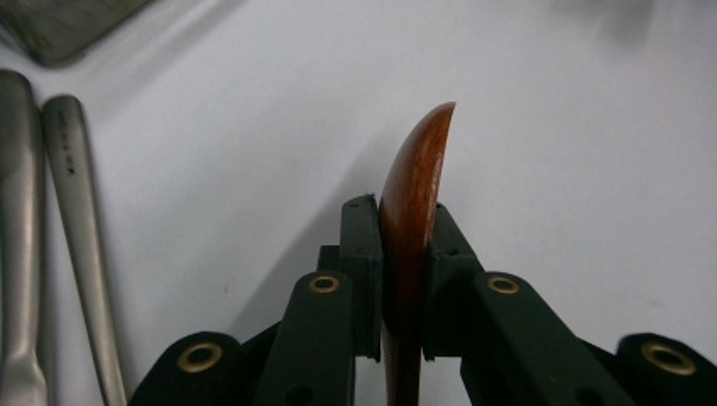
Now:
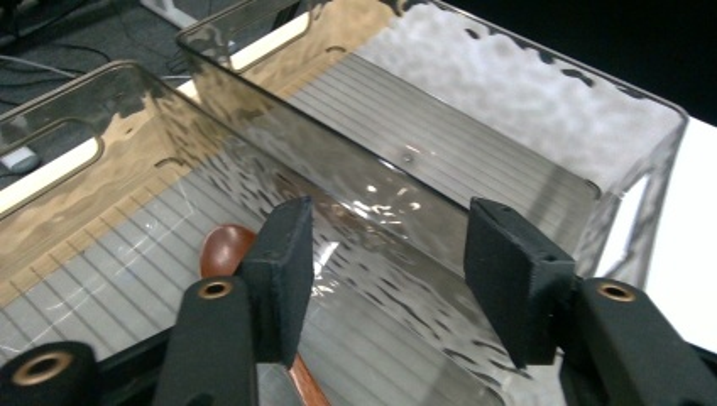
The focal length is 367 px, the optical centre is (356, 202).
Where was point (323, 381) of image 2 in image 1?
out of view
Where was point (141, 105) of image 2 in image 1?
out of view
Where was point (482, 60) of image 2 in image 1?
out of view
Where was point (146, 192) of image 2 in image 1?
out of view
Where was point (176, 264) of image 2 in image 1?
out of view
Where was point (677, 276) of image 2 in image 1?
out of view
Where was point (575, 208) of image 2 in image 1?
out of view
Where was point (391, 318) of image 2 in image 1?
out of view
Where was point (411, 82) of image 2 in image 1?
out of view
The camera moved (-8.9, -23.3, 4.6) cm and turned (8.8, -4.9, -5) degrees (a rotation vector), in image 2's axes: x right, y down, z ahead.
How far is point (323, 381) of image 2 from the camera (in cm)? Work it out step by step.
Match in image 1: out of view, so can't triangulate
Depth ≈ 18.3 cm
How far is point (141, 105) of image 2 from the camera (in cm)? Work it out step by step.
Match in image 1: out of view, so can't triangulate
Depth ≈ 21.0 cm
